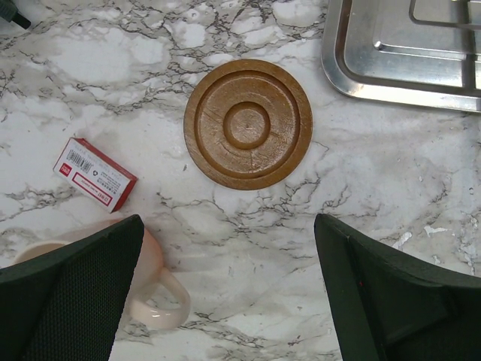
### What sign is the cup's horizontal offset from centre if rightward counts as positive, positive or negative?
negative

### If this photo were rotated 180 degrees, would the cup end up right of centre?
yes

